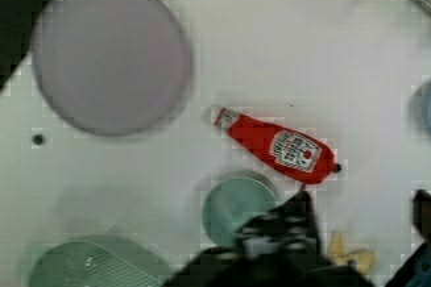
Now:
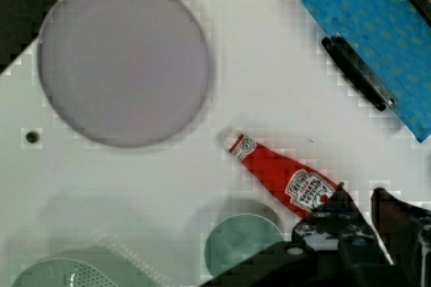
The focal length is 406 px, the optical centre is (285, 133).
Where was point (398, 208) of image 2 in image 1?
on the gripper
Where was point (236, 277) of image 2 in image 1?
on the gripper
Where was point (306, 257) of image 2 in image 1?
on the gripper
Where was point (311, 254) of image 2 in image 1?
on the gripper
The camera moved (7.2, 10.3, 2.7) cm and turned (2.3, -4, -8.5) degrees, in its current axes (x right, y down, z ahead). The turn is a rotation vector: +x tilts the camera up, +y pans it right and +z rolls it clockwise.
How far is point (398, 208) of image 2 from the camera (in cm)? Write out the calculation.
Same point in image 1: it moves with the camera, so can't triangulate
Estimated depth ≈ 15.4 cm
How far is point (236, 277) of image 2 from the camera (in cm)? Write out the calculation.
Same point in image 1: it moves with the camera, so can't triangulate
Estimated depth ≈ 9.3 cm
